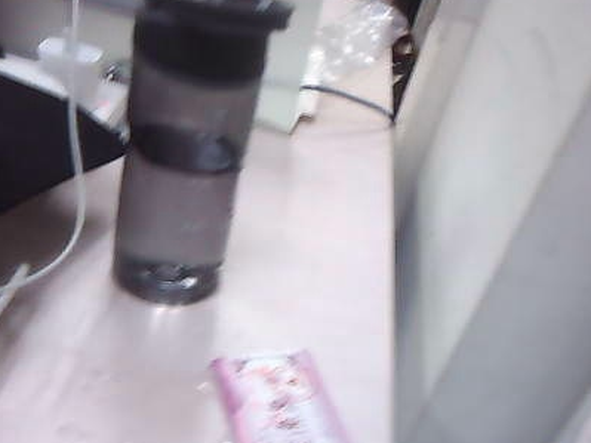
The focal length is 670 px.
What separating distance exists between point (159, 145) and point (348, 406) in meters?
0.184

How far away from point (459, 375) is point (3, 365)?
0.266 meters

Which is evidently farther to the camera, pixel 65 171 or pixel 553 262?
pixel 65 171

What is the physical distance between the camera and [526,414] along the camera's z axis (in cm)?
42.0

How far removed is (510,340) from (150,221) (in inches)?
8.96

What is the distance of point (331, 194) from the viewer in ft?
1.953

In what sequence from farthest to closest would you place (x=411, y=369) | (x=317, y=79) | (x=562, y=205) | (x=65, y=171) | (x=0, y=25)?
1. (x=317, y=79)
2. (x=0, y=25)
3. (x=411, y=369)
4. (x=65, y=171)
5. (x=562, y=205)

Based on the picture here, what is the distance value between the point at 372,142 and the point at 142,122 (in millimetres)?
370

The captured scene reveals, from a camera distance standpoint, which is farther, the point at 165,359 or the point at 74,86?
the point at 74,86

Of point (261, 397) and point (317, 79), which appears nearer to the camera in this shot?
point (261, 397)

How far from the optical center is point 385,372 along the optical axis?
0.421 m

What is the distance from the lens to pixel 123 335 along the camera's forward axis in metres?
0.400

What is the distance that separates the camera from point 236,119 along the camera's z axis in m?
0.381

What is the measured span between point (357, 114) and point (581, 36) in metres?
0.419

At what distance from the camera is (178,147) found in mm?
379

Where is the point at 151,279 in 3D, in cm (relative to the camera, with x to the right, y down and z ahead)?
(-9.0, 3.6, 42.6)

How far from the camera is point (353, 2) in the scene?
3.706 ft

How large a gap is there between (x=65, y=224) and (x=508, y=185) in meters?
0.297

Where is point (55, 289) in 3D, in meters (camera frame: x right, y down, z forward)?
(-0.147, 0.042, 0.421)

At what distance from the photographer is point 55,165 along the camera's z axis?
416 mm

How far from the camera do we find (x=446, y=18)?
64.5 centimetres

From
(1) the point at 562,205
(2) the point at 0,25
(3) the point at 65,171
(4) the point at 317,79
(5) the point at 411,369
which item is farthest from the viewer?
(4) the point at 317,79

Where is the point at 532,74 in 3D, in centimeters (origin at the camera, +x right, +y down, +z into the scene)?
(14.5, -9.0, 41.1)
